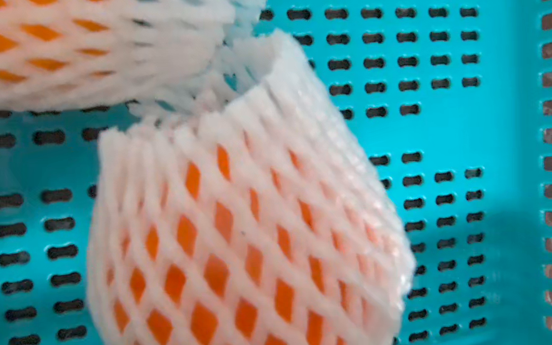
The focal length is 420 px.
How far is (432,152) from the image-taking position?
6.98 inches

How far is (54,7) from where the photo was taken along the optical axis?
0.270 feet

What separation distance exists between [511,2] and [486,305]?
0.12m

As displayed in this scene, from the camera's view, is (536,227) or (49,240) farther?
(536,227)

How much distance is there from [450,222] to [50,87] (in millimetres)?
160

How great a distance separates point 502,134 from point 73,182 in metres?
0.17

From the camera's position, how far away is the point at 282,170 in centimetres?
8.9

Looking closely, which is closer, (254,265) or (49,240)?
(254,265)

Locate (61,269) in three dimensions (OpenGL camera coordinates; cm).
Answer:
(-7.2, -3.0, -13.5)

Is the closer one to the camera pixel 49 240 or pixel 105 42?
pixel 105 42

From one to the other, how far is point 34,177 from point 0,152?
0.041ft

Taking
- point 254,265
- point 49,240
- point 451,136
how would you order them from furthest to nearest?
point 451,136
point 49,240
point 254,265

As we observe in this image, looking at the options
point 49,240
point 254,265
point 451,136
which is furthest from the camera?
point 451,136

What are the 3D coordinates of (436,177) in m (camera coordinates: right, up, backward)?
(0.067, -0.002, -0.184)

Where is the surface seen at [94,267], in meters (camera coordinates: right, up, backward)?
(-0.042, -0.020, -0.093)

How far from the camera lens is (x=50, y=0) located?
0.08m

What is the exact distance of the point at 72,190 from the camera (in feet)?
0.44

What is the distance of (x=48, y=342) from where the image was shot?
134 millimetres

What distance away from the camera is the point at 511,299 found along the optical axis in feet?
0.63

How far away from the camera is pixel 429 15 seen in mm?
181

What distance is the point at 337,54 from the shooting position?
0.533 feet

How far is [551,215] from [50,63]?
20.0cm

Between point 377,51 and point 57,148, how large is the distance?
121 millimetres
